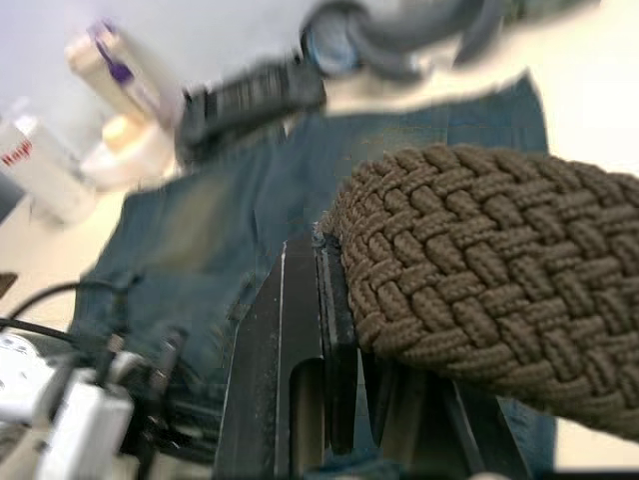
Between point (611, 274) and point (79, 408), the nearer to the camera turns out to be point (611, 274).
The distance between the lens and point (136, 51) is 25 in.
Of point (344, 394) and point (246, 208), the shallower in depth is point (344, 394).
